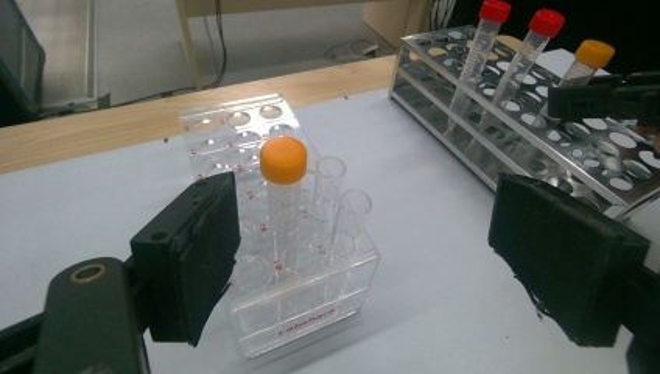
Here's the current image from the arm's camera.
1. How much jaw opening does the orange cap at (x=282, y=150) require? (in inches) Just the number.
0.8
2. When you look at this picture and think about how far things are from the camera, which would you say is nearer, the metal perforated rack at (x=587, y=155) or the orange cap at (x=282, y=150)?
orange cap
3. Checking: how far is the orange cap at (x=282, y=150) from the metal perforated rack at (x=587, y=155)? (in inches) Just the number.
8.9
